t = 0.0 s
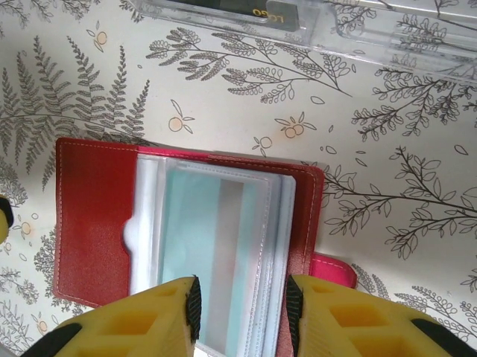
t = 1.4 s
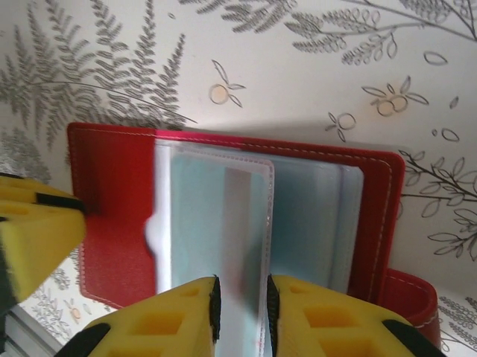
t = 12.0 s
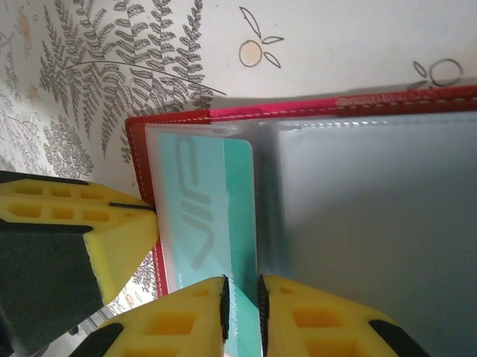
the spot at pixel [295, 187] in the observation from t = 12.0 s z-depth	8.8 centimetres
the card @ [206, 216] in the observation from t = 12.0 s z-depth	10.9 centimetres
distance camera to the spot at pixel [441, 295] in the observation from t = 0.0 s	12.1 centimetres
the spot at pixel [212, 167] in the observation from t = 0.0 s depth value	14.6 centimetres
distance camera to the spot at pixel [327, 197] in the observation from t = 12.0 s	8.2 centimetres
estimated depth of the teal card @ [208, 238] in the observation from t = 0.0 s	14.7 centimetres
